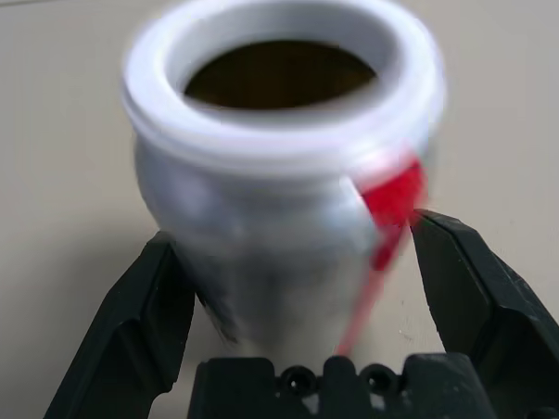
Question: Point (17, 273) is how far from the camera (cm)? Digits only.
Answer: 16

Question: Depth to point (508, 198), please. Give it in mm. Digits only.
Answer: 176

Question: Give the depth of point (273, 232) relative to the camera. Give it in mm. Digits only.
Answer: 73

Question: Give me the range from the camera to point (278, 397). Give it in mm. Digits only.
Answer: 59

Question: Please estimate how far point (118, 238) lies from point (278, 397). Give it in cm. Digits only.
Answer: 13

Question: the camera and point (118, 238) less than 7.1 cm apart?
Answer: No.

